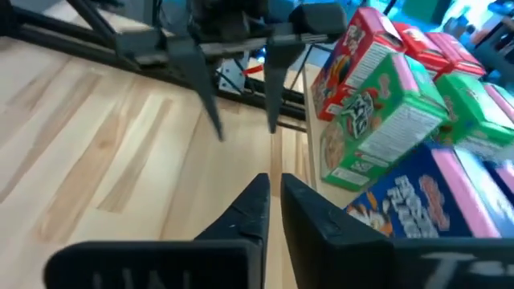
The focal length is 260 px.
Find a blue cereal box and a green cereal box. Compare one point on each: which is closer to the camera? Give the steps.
Blue cereal box: at (438, 197), depth ~ 14.2 cm
Green cereal box: at (393, 112), depth ~ 20.1 cm
Compare the depths: 14.2 < 20.1
Answer: blue cereal box
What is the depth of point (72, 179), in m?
0.345
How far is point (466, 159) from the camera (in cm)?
15.2
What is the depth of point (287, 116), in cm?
56.3
